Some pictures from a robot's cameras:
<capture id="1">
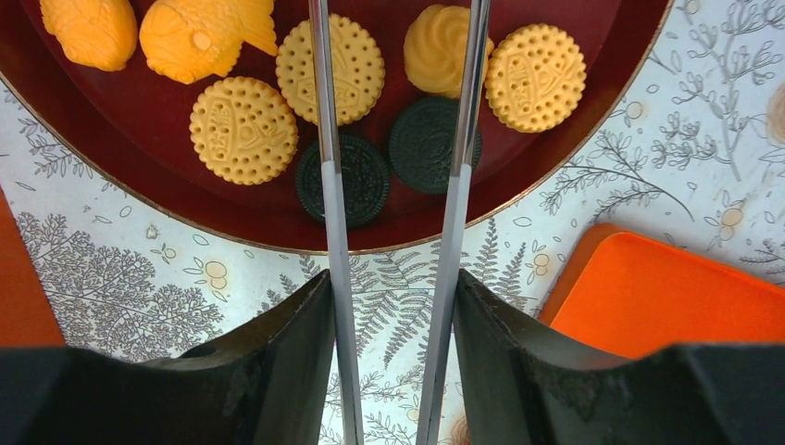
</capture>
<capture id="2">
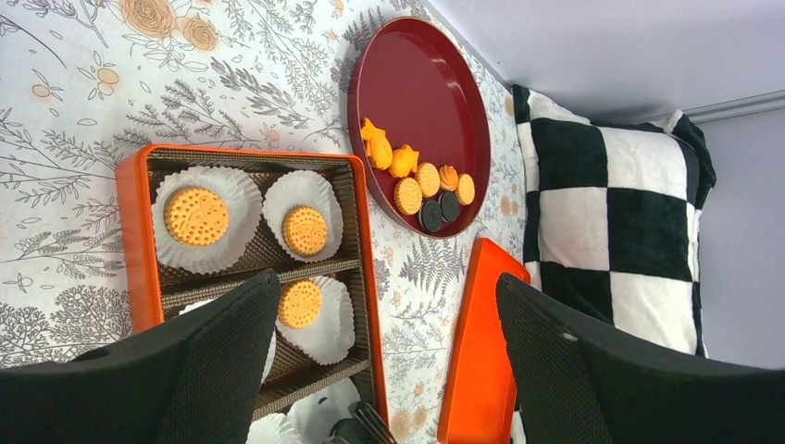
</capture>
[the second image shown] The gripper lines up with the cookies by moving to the left.
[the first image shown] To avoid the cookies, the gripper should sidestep right.
